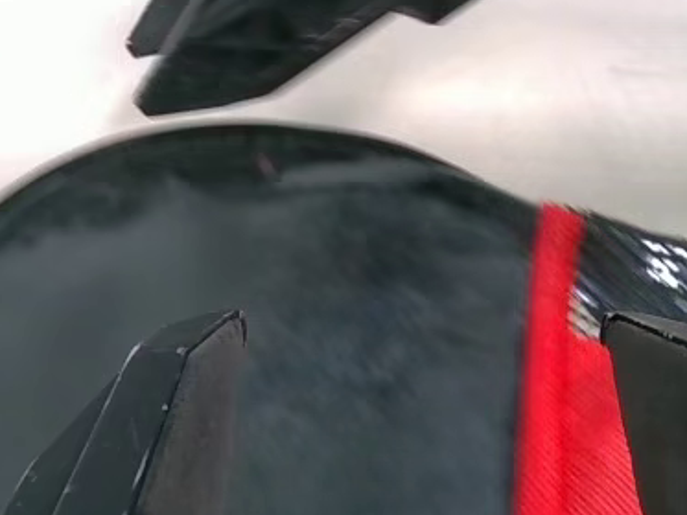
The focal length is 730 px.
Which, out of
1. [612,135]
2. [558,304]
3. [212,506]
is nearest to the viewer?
[212,506]

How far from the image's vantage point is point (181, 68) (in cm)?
15.7

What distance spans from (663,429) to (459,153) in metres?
0.187

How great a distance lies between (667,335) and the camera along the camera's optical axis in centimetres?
8.6

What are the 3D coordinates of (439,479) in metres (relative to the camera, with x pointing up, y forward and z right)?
(-0.051, 0.164, 0.022)

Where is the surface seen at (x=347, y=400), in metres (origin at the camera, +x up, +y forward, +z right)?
(-0.036, 0.181, 0.001)

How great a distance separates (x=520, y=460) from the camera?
0.166 meters

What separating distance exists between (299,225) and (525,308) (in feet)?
0.240

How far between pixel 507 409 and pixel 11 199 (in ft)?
0.513

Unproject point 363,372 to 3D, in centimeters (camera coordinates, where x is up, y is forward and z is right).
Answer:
(-3.0, 18.7, 0.5)

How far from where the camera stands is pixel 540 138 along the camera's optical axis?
0.888ft

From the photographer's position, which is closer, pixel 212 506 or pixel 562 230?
pixel 212 506

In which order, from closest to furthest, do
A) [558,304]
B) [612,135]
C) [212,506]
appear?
[212,506]
[558,304]
[612,135]

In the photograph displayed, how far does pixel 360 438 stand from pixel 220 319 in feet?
0.290

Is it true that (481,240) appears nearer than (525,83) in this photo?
Yes

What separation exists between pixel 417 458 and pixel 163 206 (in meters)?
0.113

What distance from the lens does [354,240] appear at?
0.728ft

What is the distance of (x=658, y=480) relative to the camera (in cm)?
8.5

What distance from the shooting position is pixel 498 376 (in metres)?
0.184

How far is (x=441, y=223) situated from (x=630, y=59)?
0.147 meters

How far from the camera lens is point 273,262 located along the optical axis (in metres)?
0.215

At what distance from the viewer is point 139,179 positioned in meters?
0.232
